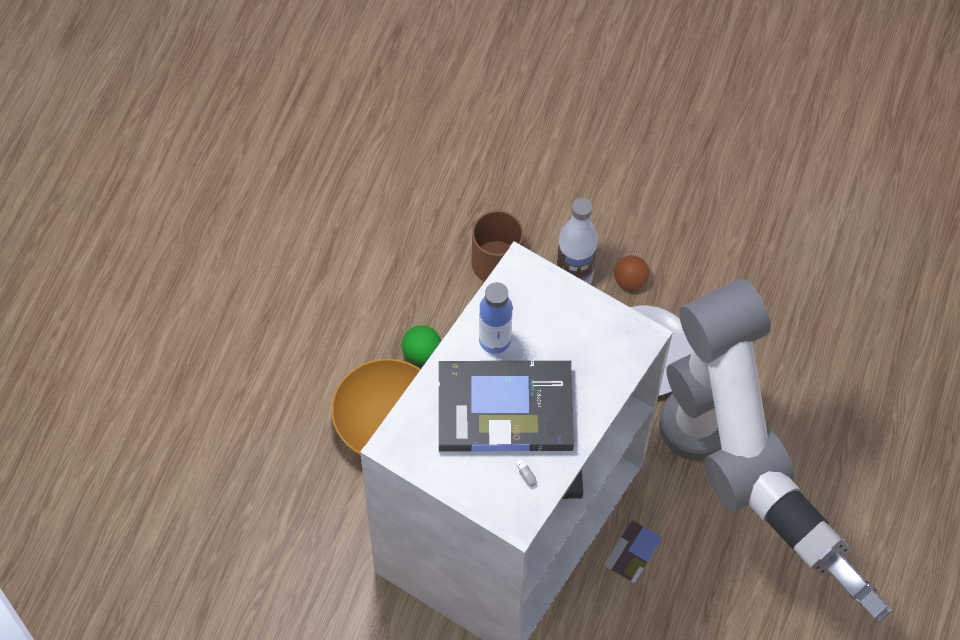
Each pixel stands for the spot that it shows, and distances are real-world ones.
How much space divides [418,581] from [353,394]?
0.349 m

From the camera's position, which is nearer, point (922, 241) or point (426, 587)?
point (426, 587)

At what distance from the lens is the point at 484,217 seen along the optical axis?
122.90 inches

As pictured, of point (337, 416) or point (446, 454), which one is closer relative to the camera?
point (446, 454)

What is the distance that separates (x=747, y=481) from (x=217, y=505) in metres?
0.823

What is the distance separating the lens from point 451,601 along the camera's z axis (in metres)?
2.844

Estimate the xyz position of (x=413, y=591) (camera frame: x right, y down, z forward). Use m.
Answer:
(-0.099, 0.404, 2.918)

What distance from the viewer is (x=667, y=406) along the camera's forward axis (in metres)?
3.044

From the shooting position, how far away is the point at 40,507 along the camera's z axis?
299.7cm

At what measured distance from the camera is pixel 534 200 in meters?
3.245

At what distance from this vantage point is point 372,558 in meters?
2.966

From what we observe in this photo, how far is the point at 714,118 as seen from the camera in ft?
10.888

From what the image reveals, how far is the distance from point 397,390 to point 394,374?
27 millimetres

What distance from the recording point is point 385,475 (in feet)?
8.370

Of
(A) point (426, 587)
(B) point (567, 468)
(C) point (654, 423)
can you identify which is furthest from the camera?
(C) point (654, 423)

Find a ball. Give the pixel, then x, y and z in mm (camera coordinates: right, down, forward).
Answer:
(631, 272), at (241, -76, 3126)

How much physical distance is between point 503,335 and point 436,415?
0.136 meters

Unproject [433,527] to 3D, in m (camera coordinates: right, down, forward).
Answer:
(-0.062, 0.276, 2.610)
